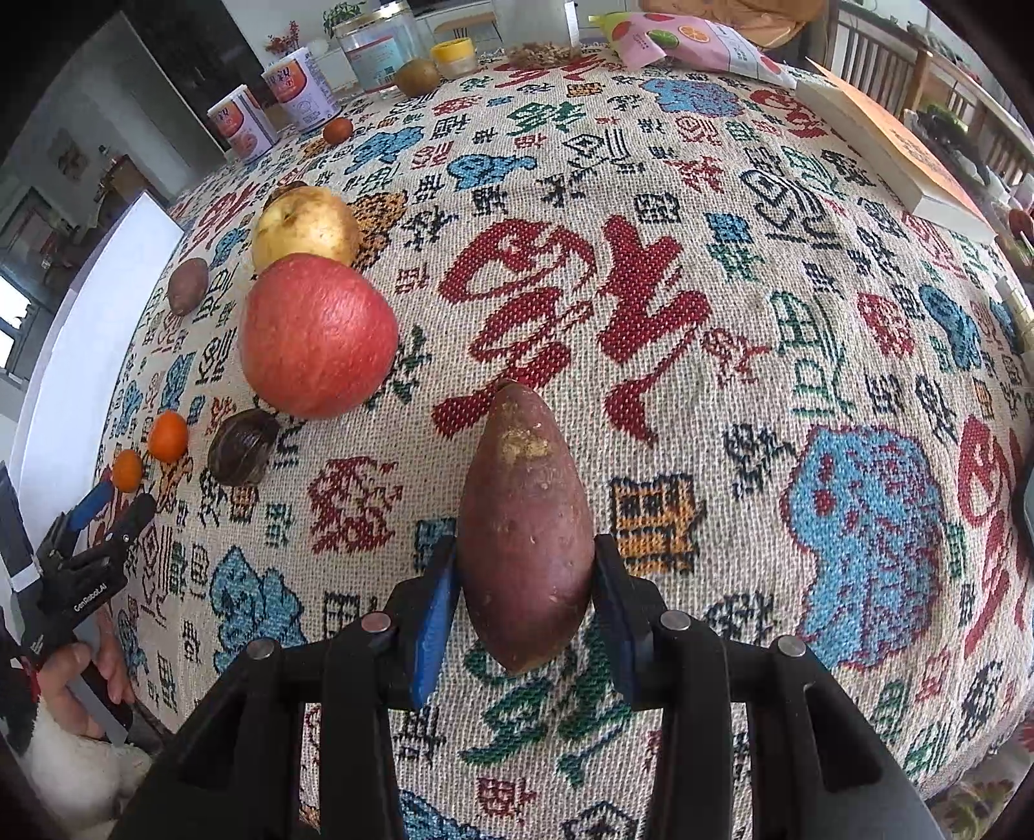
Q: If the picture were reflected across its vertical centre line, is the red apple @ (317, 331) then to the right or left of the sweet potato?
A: right
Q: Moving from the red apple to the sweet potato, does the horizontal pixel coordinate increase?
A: yes
